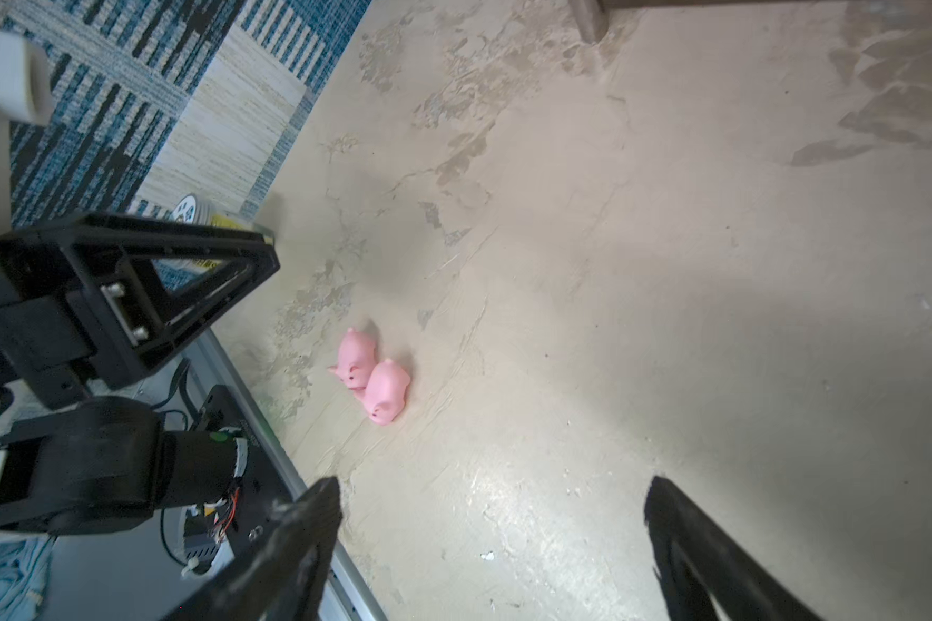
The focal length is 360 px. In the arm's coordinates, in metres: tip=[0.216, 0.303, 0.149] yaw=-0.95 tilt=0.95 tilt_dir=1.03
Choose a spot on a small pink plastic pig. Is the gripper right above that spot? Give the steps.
Small pink plastic pig: at (357, 361)
Spot straight below the gripper: (605, 473)
Gap right in the picture ≈ -0.188 m
Gap up in the picture ≈ 0.078 m
Picture right, in the arm's axes = (cos(yaw), sin(yaw)) = (cos(-0.95), sin(-0.95)) = (0.582, -0.813)
Picture up, in the arm's axes = (-sin(yaw), cos(yaw)) = (0.813, 0.582)
Move = gap right × picture right + gap up × picture up = -0.188 × (0.582, -0.813) + 0.078 × (0.813, 0.582) = (-0.046, 0.198) m
Target = tip + move = (0.216, 0.303) + (-0.046, 0.198) = (0.170, 0.501) m
Length of the move = √((-0.046)² + 0.198²) = 0.203 m
Lined up (within 0.02 m)? 0.203 ≥ 0.02, so no
